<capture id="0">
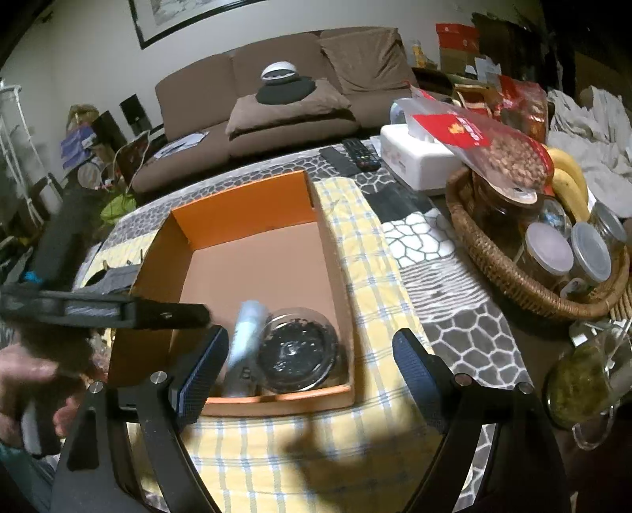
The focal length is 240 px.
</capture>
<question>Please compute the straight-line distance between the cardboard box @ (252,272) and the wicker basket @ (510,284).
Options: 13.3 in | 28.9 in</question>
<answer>13.3 in</answer>
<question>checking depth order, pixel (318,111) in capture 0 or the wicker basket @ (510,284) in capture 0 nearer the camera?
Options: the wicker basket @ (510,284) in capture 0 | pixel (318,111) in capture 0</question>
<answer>the wicker basket @ (510,284) in capture 0</answer>
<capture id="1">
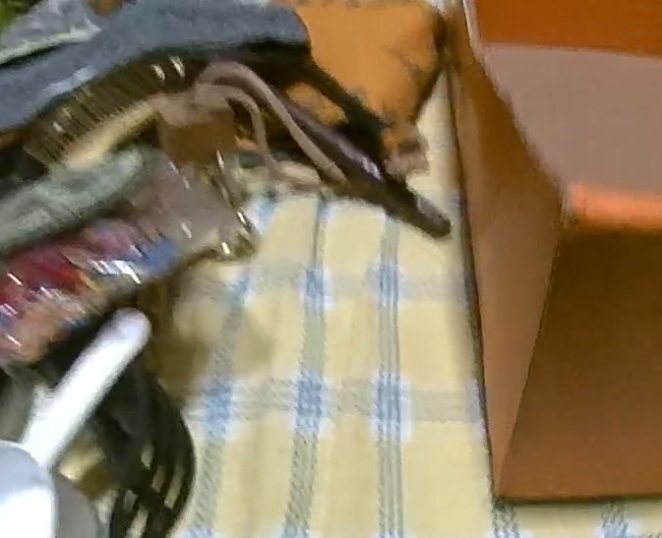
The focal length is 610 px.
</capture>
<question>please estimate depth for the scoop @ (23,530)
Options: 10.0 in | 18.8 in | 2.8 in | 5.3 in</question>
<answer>5.3 in</answer>
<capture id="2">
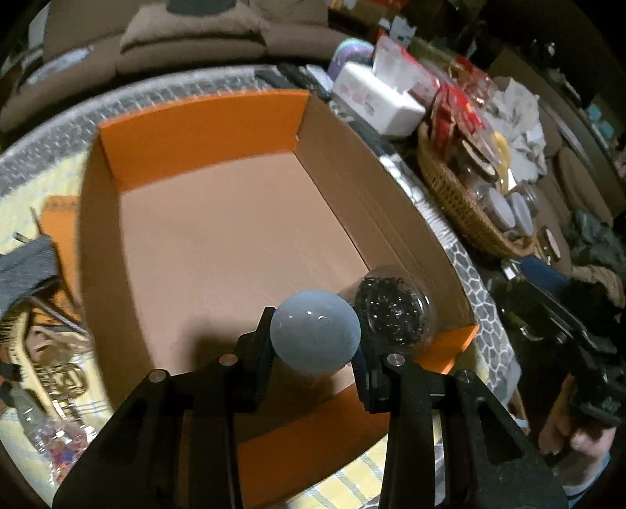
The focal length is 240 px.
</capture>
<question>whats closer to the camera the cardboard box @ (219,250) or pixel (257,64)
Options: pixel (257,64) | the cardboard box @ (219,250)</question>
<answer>the cardboard box @ (219,250)</answer>
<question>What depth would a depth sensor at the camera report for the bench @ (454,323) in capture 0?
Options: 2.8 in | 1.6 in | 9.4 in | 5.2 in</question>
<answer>9.4 in</answer>
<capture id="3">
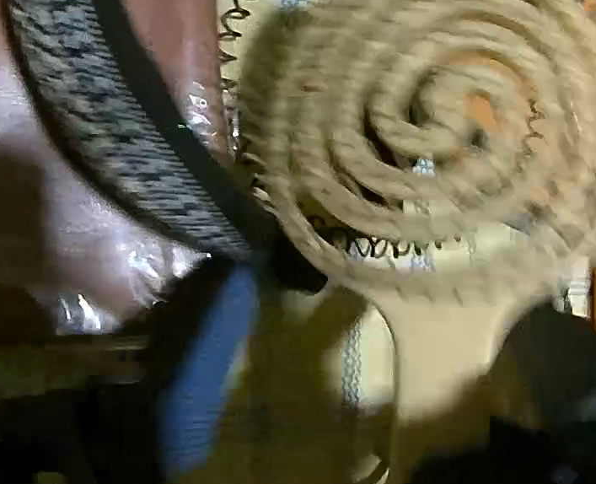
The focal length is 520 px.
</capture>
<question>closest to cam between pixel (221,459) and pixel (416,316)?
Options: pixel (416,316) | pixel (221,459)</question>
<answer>pixel (416,316)</answer>
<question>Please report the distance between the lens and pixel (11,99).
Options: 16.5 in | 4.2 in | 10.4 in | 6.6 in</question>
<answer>4.2 in</answer>
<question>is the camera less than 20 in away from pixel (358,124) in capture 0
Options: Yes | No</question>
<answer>No</answer>
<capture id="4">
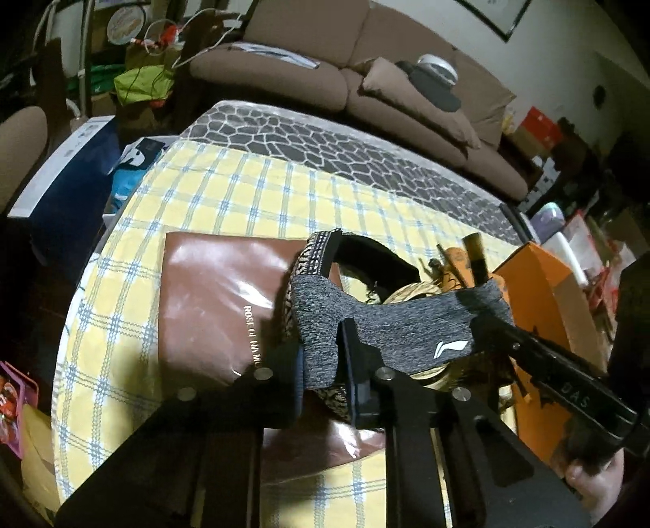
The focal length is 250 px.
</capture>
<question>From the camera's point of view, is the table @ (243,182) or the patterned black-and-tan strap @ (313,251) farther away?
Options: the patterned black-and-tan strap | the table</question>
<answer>the table</answer>
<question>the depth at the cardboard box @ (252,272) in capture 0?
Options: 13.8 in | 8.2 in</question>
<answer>13.8 in</answer>
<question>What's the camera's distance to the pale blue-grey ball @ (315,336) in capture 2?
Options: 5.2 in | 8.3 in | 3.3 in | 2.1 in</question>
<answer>3.3 in</answer>
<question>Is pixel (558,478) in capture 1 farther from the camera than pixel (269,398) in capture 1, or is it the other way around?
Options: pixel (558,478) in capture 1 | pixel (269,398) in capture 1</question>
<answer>pixel (269,398) in capture 1</answer>
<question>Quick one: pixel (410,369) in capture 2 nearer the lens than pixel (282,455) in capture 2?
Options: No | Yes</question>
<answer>Yes</answer>
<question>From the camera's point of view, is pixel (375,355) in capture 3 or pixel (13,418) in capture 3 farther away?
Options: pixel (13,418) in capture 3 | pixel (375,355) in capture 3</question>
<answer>pixel (375,355) in capture 3</answer>
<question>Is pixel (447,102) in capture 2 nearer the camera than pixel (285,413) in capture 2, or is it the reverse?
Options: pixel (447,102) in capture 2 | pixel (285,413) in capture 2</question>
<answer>pixel (285,413) in capture 2</answer>
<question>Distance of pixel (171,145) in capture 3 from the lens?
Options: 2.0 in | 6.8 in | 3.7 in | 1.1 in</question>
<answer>3.7 in</answer>
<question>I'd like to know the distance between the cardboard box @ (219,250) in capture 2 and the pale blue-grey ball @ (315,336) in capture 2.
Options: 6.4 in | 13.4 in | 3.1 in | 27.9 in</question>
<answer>6.4 in</answer>
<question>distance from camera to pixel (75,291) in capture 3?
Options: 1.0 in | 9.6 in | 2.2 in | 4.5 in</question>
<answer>4.5 in</answer>
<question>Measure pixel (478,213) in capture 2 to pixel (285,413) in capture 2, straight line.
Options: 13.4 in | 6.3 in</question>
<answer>13.4 in</answer>
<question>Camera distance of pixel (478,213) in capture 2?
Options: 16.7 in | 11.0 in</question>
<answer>11.0 in</answer>
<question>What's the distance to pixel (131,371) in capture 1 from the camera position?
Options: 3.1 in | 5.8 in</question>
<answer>5.8 in</answer>
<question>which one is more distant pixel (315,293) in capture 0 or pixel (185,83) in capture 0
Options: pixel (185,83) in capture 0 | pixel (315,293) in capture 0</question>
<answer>pixel (185,83) in capture 0</answer>
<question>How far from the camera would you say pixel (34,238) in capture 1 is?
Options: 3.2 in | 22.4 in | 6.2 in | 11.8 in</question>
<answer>6.2 in</answer>
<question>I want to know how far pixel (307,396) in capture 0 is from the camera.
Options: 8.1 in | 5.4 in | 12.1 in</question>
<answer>5.4 in</answer>
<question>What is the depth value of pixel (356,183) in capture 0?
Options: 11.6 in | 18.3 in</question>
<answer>18.3 in</answer>
